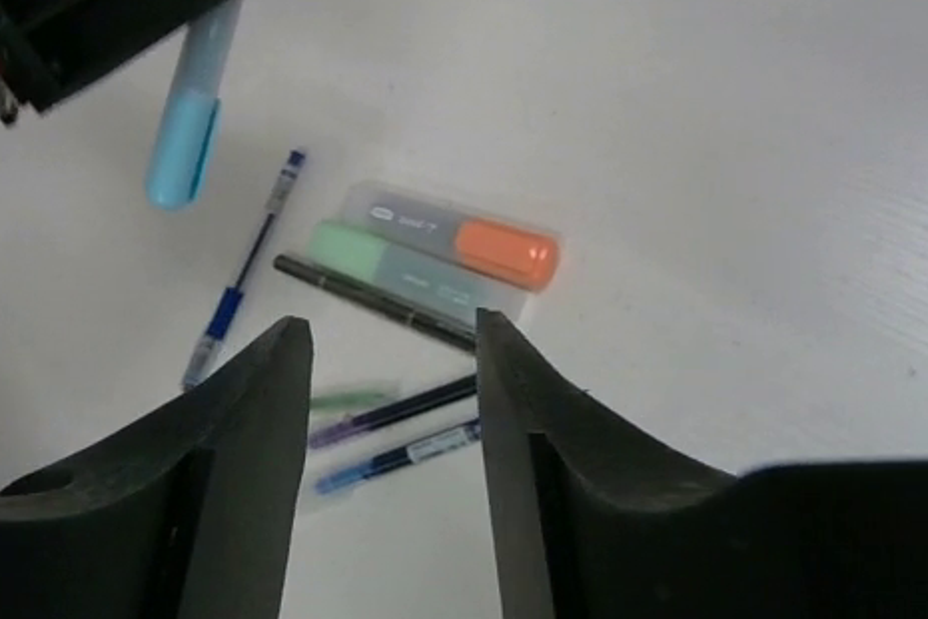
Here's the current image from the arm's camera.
Question: Teleop check — nudging the hand 8 cm forward, would it still be short of the blue pen located at [232, 296]?
Answer: Yes.

Question: For the orange-capped highlighter located at [511, 254], what's the left/right correction for the gripper? Use cm. No need to be exact. Positive means right.
Answer: +5

Question: How far forward of the tool tip is the orange-capped highlighter located at [511, 254], along the tool axis? Use cm. No need to be exact.
Answer: 13

